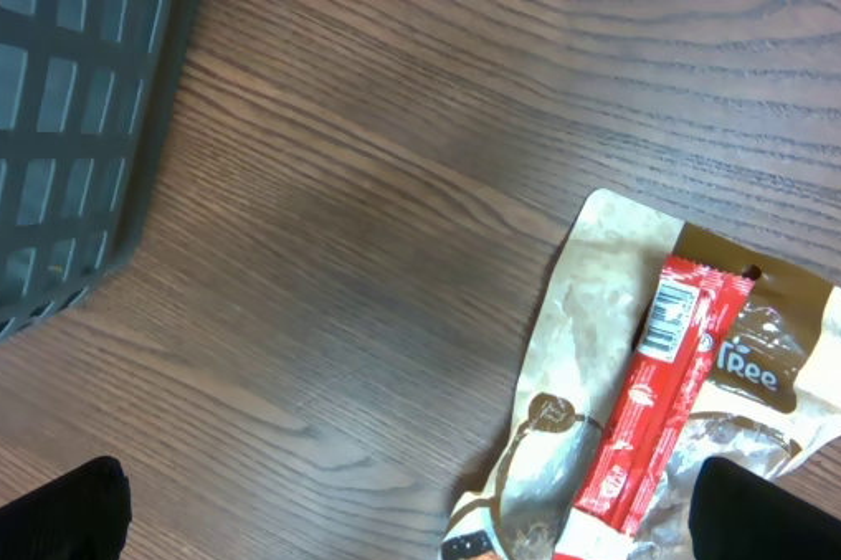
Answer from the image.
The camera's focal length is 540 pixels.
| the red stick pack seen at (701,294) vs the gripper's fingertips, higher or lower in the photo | higher |
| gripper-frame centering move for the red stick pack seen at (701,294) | right: 0.122 m and down: 0.021 m |
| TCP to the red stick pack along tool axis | 0.123 m |
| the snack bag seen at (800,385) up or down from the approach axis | down |
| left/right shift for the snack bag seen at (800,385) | right: 0.172 m |
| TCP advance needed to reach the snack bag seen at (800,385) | 0.118 m |
